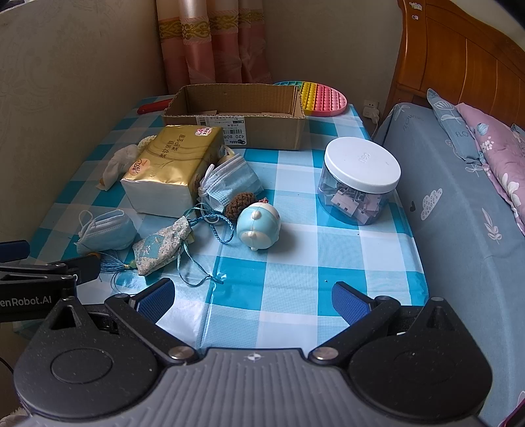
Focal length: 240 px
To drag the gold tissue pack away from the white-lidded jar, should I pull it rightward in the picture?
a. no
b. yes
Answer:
a. no
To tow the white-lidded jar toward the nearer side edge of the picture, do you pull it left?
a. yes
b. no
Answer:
b. no
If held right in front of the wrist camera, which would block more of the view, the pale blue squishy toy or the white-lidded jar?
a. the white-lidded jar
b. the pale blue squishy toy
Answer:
a. the white-lidded jar
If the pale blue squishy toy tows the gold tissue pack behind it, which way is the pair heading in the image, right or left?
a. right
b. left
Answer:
a. right
